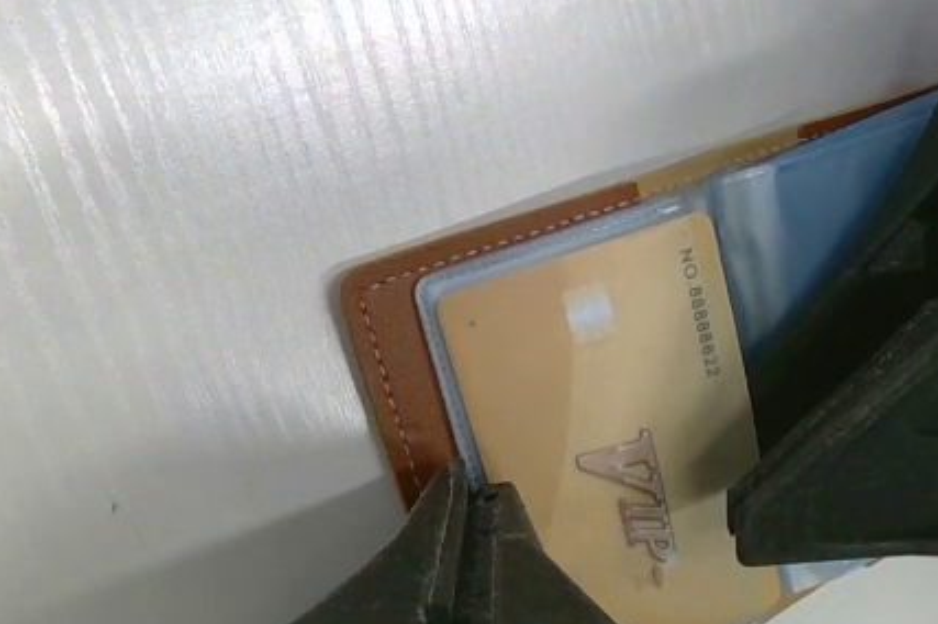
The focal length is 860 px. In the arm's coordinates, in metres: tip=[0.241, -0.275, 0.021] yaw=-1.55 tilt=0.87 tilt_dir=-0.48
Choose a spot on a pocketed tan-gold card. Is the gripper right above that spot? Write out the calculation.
Pocketed tan-gold card: pixel (596, 357)
Going straight down, the gripper lands at: (465, 493)
Gap right in the image ≈ 0.021 m
Gap up in the image ≈ 0.025 m
Image right, in the arm's axes = (cos(yaw), sin(yaw)) = (cos(-1.55), sin(-1.55)) = (0.021, -1.000)
Image up, in the arm's axes = (-sin(yaw), cos(yaw)) = (1.000, 0.021)
Move = gap right · image right + gap up · image up = 0.021 · (0.021, -1.000) + 0.025 · (1.000, 0.021) = (0.025, -0.020) m
New position = tip + move = (0.241, -0.275) + (0.025, -0.020) = (0.266, -0.295) m
Distance to move = √(0.025² + (-0.020)²) = 0.032 m
Lined up (within 0.02 m)? 0.032 ≥ 0.02, so no
